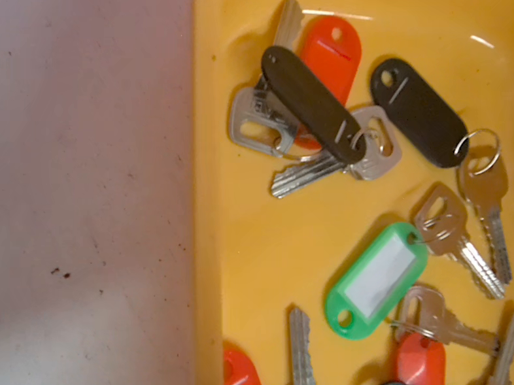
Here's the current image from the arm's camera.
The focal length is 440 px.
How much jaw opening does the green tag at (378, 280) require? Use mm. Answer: 23 millimeters.
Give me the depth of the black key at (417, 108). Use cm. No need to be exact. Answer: 17 centimeters.
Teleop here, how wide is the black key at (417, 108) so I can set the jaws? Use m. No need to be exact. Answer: 0.02 meters.
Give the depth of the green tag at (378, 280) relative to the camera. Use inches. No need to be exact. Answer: 7 inches.
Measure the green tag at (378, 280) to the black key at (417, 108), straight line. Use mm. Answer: 65 millimeters.
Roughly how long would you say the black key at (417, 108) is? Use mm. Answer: 49 millimeters.
